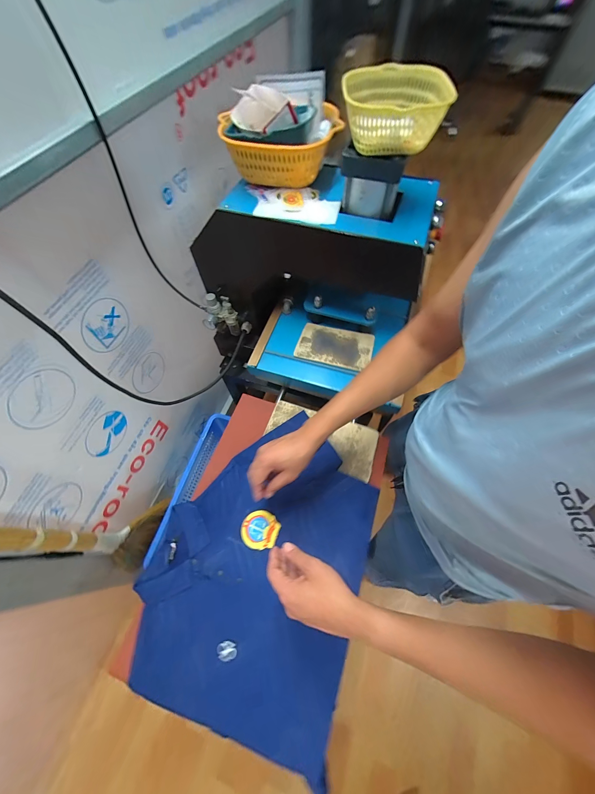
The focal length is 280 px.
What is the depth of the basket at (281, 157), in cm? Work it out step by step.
Opposite edges: (218, 135), (344, 123)
True span ≈ 26.9 cm
Span in the image = √((344 − 218)² + (135 − 123)²) = 127 px
Distance from the camera = focal length × true span / span in the image = 280 × 26.9 / 127 = 59.3 cm
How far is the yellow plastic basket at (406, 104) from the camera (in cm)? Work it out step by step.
Opposite edges: (342, 97), (457, 97)
True span ≈ 19.3 cm
Span in the image = 457 − 342 = 115 px
Distance from the camera = focal length × true span / span in the image = 280 × 19.3 / 115 = 47.0 cm
